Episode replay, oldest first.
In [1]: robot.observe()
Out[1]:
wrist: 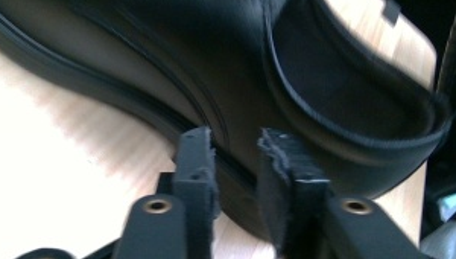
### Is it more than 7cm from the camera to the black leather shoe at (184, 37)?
Yes

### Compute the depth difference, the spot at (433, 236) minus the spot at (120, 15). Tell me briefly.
About 15cm further away.

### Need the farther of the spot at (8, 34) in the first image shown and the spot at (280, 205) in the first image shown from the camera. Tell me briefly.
The spot at (8, 34) in the first image shown.

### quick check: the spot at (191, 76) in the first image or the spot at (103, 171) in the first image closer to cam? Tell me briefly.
I'd say the spot at (191, 76) in the first image.

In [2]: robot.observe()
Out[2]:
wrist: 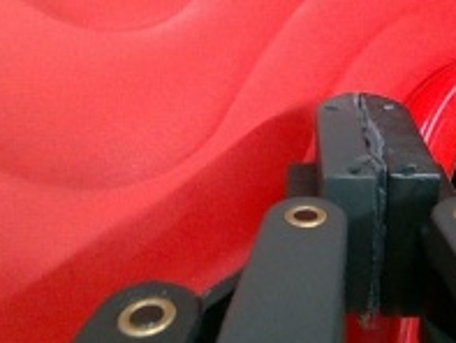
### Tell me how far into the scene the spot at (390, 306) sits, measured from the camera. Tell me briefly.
8cm or so.

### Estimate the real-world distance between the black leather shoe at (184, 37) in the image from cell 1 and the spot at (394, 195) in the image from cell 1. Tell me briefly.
Looks like 22cm.

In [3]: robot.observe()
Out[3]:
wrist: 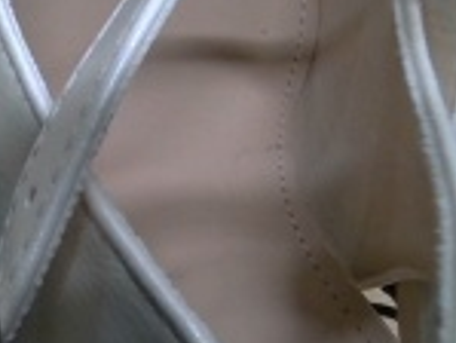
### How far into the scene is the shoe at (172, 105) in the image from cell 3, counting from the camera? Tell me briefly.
Depth: 11cm.

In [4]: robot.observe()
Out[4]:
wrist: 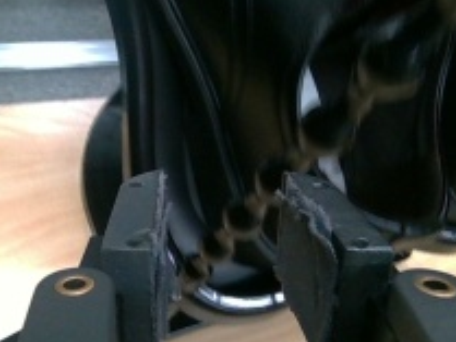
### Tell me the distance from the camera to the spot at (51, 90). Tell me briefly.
Looks like 121cm.

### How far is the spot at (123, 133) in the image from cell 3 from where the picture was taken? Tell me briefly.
Approximately 10cm.

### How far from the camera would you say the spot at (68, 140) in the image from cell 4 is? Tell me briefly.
37cm or so.

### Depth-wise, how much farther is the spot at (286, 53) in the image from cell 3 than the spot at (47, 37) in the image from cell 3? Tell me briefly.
About 2cm.

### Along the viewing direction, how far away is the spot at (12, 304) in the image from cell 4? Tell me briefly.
It's 29cm away.

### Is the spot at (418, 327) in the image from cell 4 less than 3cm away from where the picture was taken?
No

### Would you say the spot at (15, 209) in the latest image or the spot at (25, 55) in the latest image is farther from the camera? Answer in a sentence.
The spot at (25, 55) in the latest image, it's more distant.

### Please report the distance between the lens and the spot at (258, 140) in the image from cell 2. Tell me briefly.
It's about 10cm away.

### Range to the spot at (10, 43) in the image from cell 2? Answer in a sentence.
The camera is 9cm from the spot at (10, 43) in the image from cell 2.

